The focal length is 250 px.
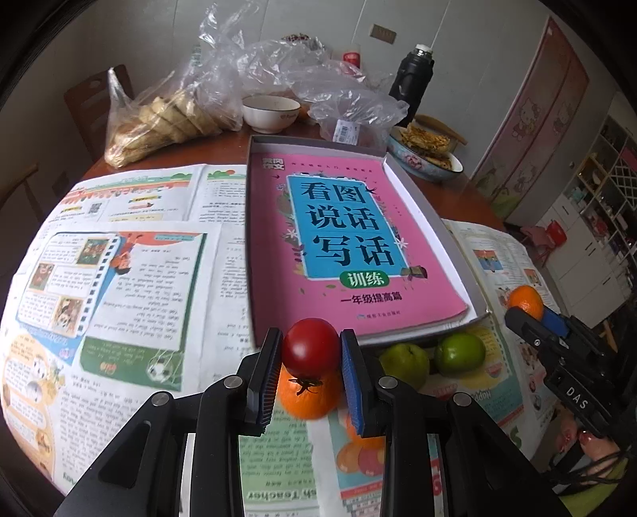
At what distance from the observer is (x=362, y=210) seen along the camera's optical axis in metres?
0.29

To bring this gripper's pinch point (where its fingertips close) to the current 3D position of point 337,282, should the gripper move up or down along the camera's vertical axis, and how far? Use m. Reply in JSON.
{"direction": "up", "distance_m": 0.026}

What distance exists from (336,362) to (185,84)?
1.398ft

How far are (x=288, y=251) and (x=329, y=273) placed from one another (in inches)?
1.72

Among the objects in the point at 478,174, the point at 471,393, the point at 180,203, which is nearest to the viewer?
the point at 471,393

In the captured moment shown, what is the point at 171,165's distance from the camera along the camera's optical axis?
0.30 m

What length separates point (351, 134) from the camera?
1.153 ft

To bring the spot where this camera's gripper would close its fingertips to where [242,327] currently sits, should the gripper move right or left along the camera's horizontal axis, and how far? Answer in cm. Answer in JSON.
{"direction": "left", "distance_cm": 5.6}

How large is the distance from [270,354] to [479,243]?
0.40m

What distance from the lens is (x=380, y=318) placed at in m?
0.20

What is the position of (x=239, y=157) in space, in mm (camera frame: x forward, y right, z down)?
(335, -113, -176)

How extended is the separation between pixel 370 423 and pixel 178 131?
0.43 meters

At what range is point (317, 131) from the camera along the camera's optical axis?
445 mm

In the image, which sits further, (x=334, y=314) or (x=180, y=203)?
(x=180, y=203)

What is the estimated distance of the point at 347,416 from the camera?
0.526ft

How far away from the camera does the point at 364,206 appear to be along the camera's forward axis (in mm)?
300

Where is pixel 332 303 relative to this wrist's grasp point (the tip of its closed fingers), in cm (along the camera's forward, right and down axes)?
(7.5, 1.6, -0.9)

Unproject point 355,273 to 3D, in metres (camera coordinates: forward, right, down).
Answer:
(0.231, 0.040, 0.001)

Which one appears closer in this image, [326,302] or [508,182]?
[326,302]

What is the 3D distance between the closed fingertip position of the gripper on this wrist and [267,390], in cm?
5.8

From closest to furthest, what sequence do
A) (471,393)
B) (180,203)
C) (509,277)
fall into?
(471,393) → (180,203) → (509,277)

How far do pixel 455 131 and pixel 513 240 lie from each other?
1152 millimetres

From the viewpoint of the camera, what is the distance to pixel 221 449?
45 mm

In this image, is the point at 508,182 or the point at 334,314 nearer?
the point at 334,314

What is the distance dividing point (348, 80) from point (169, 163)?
308 millimetres

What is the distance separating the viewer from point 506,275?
1.029 ft

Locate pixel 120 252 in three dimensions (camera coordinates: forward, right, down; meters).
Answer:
(0.196, -0.199, -0.020)
